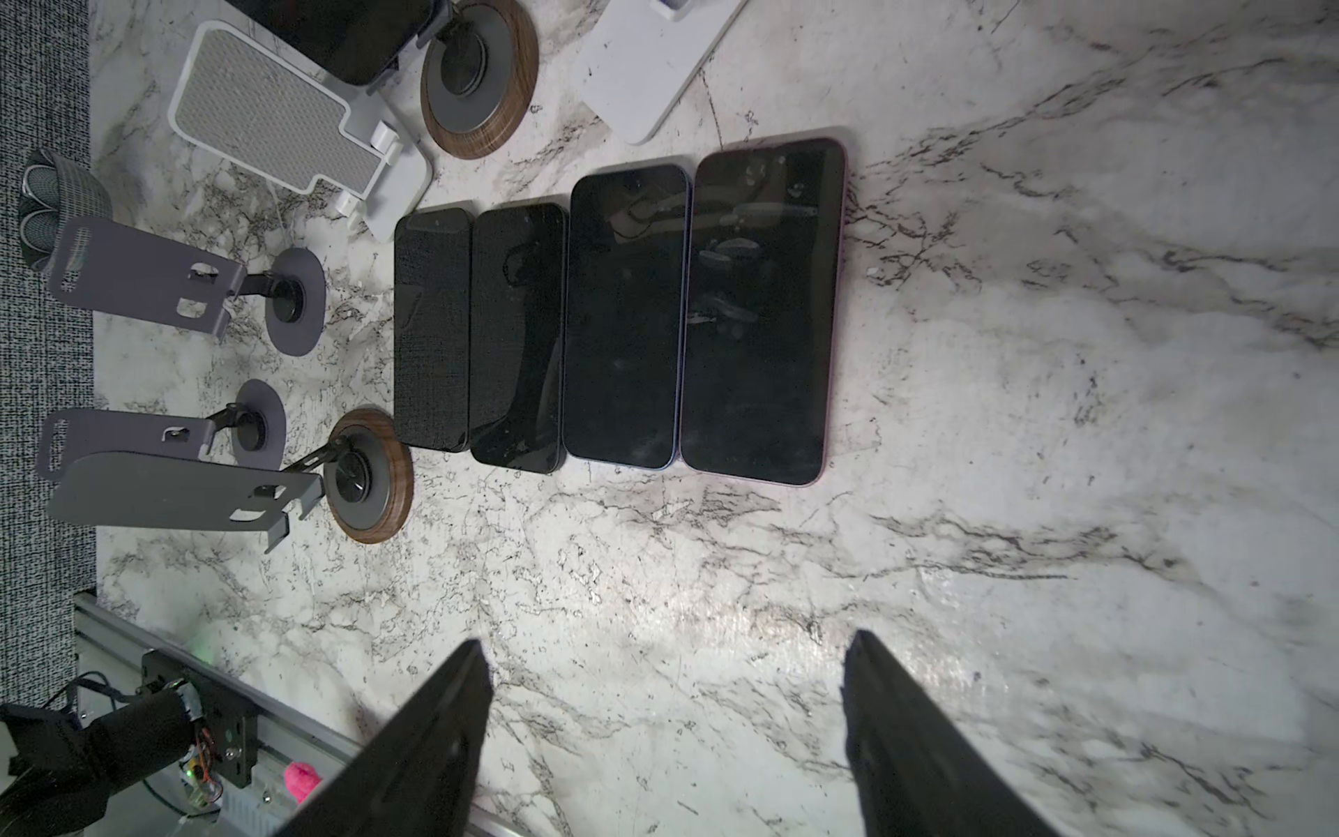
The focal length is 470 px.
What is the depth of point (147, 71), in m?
0.490
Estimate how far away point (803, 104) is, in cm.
21.8
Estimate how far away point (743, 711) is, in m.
0.235
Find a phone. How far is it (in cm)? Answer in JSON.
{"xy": [764, 257], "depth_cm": 21.7}
